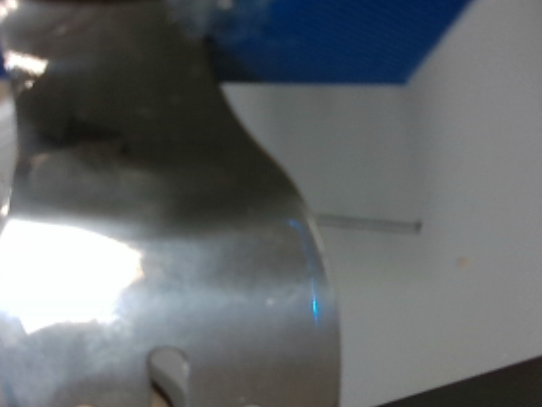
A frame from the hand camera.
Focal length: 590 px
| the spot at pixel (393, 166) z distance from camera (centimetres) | 17.0 |
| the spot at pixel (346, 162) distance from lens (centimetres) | 16.8 |
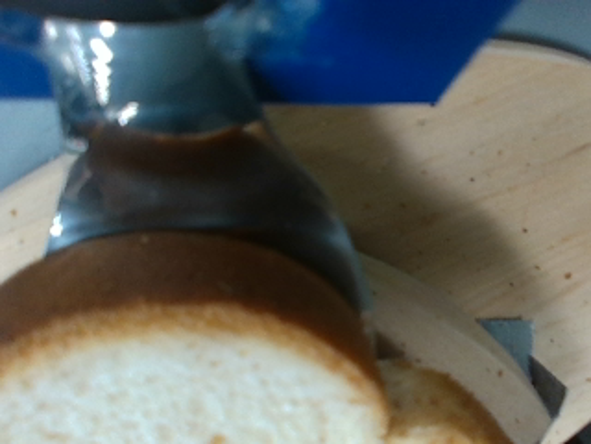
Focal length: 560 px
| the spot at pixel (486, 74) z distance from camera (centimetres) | 10.0 |
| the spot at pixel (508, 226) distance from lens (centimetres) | 11.4 |
